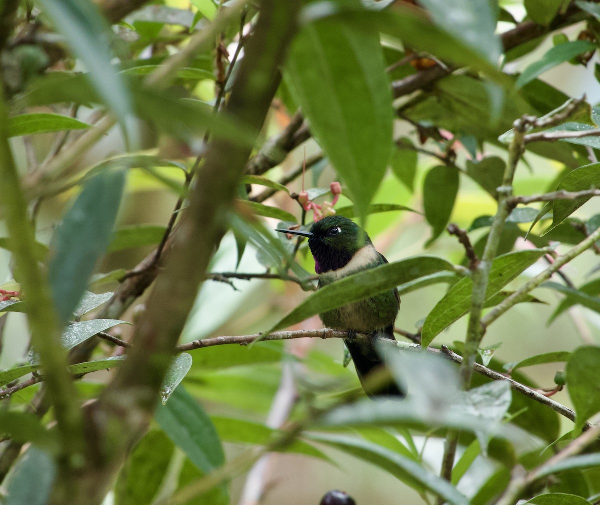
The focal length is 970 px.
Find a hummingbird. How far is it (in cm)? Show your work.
Location: (354, 316)
Edge pixels: (329, 216), (388, 395)
Size in pixels = √((388 − 329)² + (395 − 216)²) = 188 px
True size ≈ 8.3 cm
Depth = focal length × true size / size in pixels = 970 × 8.3 / 188 = 42.8 cm
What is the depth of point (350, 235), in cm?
44.8
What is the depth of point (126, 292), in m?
0.327
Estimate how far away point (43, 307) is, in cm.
19.2
